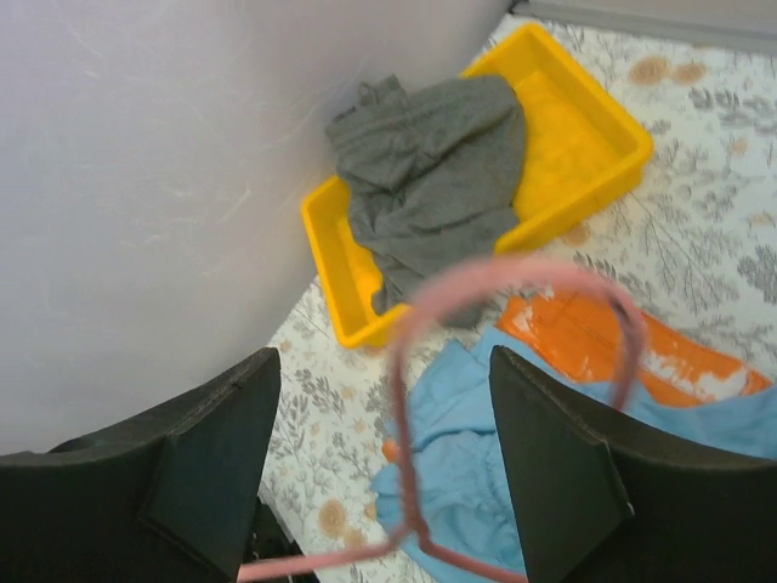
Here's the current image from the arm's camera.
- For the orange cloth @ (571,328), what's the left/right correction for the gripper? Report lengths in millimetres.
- 165 mm right
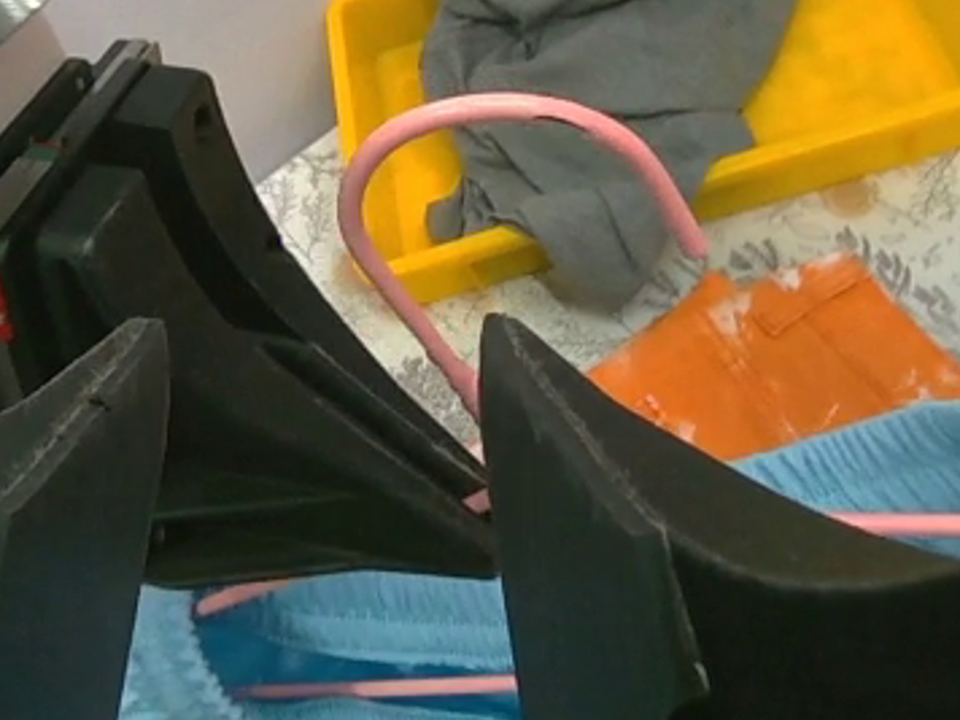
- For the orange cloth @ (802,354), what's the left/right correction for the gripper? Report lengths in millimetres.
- 232 mm right
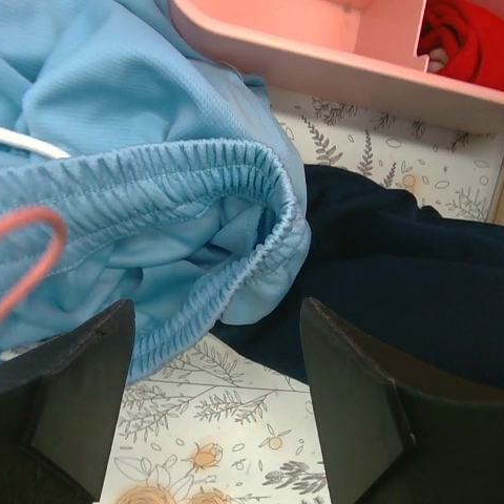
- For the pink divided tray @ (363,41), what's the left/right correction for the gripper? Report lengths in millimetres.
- 83 mm right
